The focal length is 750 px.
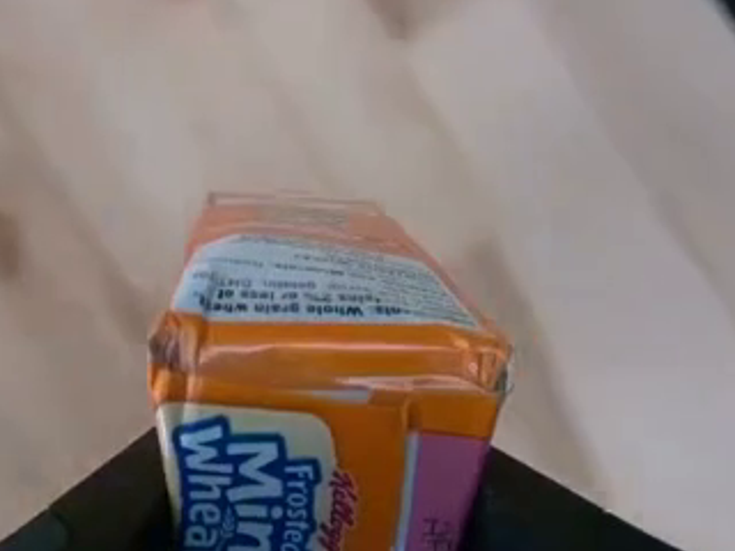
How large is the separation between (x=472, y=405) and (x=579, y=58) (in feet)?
0.706

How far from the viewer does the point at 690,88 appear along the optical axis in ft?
0.884

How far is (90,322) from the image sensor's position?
255 mm

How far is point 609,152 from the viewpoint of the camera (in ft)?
0.876

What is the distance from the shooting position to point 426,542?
82 millimetres

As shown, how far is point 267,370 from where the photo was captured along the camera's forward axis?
0.077 metres

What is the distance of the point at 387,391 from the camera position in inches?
3.10

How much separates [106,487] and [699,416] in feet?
0.760

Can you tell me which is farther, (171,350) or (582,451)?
(582,451)

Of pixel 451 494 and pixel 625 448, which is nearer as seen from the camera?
pixel 451 494

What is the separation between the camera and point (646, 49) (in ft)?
0.885

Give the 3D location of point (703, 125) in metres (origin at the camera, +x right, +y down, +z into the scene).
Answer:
(0.108, -0.049, 0.269)

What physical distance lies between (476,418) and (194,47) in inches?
8.62

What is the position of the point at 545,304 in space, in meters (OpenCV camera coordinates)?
(0.058, 0.010, 0.262)

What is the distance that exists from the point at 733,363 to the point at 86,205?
226 mm

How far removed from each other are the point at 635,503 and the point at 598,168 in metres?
0.112

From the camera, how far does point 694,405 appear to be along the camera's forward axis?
262 millimetres

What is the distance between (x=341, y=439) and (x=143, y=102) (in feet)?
0.702

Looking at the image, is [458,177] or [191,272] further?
[458,177]

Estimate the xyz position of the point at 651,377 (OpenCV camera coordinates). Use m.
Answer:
(0.092, 0.034, 0.262)

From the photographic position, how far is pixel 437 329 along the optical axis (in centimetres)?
8.3
